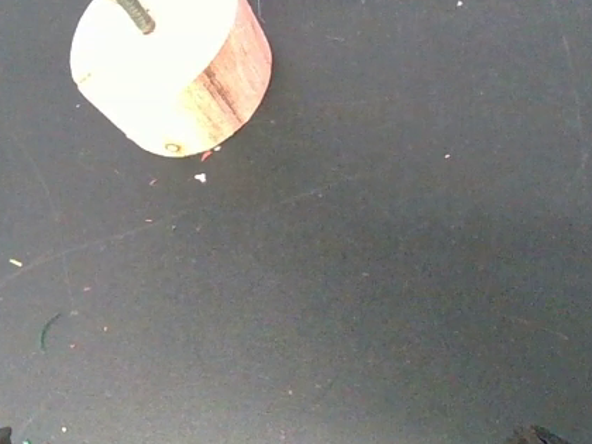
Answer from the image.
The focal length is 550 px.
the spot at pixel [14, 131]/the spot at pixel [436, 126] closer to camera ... the spot at pixel [436, 126]
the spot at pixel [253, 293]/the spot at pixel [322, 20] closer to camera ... the spot at pixel [253, 293]
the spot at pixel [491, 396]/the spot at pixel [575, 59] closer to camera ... the spot at pixel [491, 396]
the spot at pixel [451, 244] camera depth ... 241 mm
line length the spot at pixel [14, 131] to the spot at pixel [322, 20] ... 208 mm
